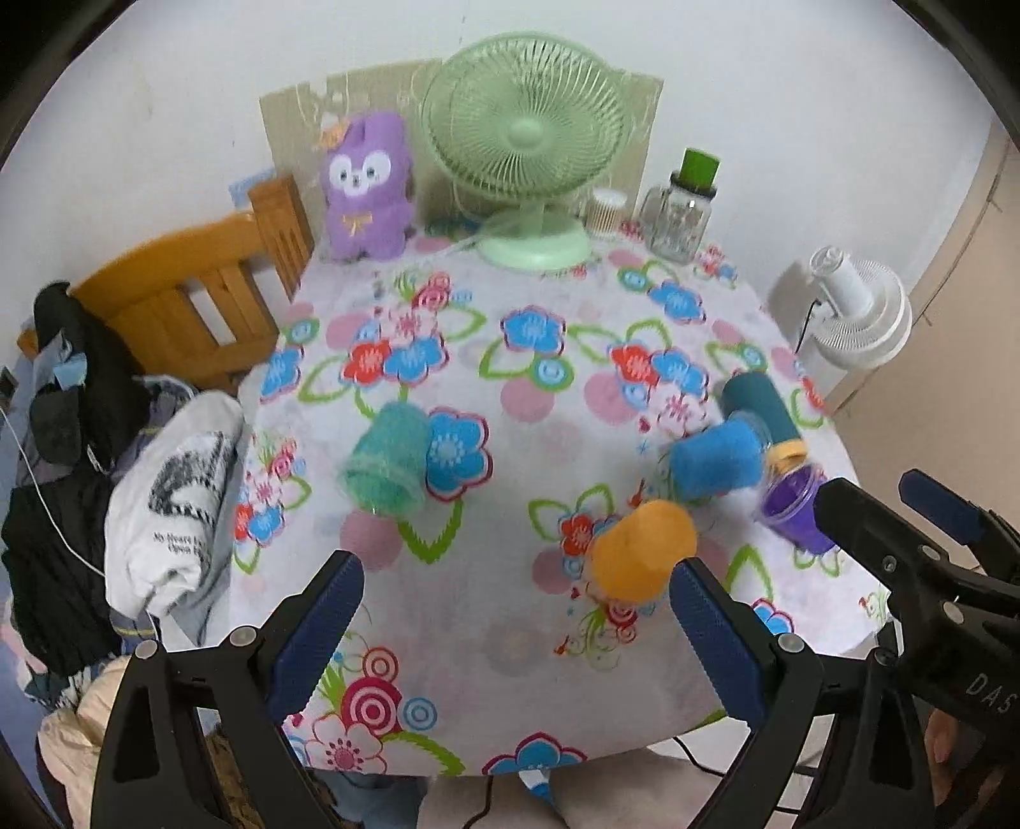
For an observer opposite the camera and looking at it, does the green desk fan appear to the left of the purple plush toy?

Yes

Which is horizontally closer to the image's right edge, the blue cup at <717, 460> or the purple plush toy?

The blue cup

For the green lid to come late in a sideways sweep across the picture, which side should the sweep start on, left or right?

Left

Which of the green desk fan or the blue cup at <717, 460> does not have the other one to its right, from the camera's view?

The blue cup

